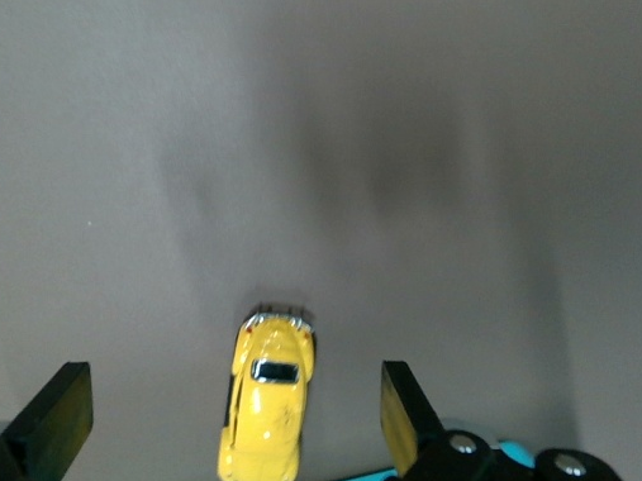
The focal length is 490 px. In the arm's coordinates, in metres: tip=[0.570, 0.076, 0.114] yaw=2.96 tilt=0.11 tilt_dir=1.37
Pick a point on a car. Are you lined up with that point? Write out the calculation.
Car: at (267, 406)
Where the gripper would land: (250, 254)
Offset right in the image ≈ 0.008 m
Offset up in the image ≈ -0.078 m
Image right, in the arm's axes = (cos(yaw), sin(yaw)) = (cos(2.96), sin(2.96)) = (-0.984, 0.181)
Image up, in the arm's axes = (-sin(yaw), cos(yaw)) = (-0.181, -0.984)
Move = offset right × image right + offset up × image up = 0.008 × (-0.984, 0.181) + (-0.078) × (-0.181, -0.984) = (0.006, 0.078) m
New position = tip + move = (0.570, 0.076) + (0.006, 0.078) = (0.576, 0.154) m
Distance to move = √(0.006² + 0.078²) = 0.078 m
Lined up (within 0.02 m)? 0.078 ≥ 0.02, so no
